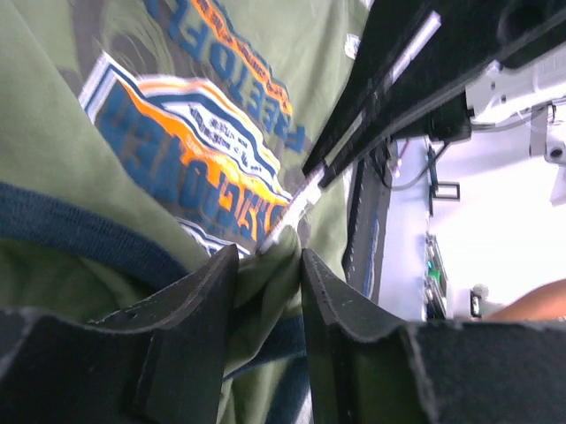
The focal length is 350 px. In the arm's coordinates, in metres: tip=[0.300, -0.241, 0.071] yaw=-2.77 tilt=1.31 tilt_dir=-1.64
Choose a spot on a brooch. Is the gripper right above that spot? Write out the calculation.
Brooch: at (296, 205)
Spot straight below the gripper: (268, 255)
Offset right in the image ≈ -0.011 m, ignoring height (the point only appears right of the landing spot because of the viewpoint)
Offset up in the image ≈ 0.018 m
Image right, in the arm's axes = (cos(yaw), sin(yaw)) = (cos(-2.77), sin(-2.77)) = (-0.932, -0.363)
Image up, in the arm's axes = (-sin(yaw), cos(yaw)) = (0.363, -0.932)
Move = offset right × image right + offset up × image up = -0.011 × (-0.932, -0.363) + 0.018 × (0.363, -0.932) = (0.017, -0.013) m
New position = tip + move = (0.300, -0.241) + (0.017, -0.013) = (0.317, -0.254) m
Distance to move = √(0.017² + (-0.013)²) = 0.021 m
Lined up (within 0.02 m)? 0.021 ≥ 0.02, so no
